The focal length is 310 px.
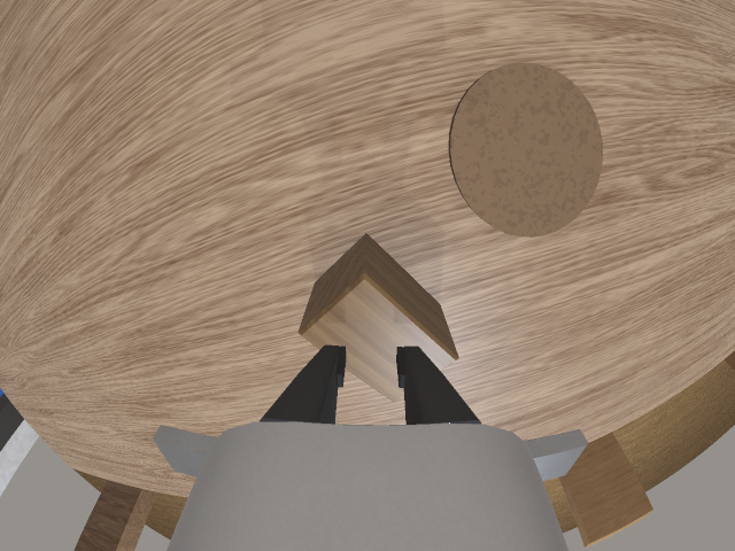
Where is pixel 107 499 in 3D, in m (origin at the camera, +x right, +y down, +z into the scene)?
(-1.392, 1.202, 0.942)

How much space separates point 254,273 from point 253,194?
44 millimetres

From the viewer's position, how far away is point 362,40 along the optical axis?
11.3 cm

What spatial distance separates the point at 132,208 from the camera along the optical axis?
0.147 m

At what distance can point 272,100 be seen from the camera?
125 mm

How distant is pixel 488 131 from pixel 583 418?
27.4 centimetres

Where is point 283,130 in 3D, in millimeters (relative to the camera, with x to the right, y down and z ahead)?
(-39, -68, 132)

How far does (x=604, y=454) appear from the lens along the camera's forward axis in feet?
2.847

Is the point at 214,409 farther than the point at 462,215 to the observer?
Yes

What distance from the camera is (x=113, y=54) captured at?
0.343ft

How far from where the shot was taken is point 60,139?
0.402 ft

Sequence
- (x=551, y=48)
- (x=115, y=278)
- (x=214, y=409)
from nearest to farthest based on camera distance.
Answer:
(x=551, y=48)
(x=115, y=278)
(x=214, y=409)

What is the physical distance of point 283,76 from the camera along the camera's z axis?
12.0cm

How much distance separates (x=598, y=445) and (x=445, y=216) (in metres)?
1.405

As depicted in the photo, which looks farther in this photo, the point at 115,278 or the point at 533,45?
the point at 115,278

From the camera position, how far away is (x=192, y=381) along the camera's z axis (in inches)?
8.10

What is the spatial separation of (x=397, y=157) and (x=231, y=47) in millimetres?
100
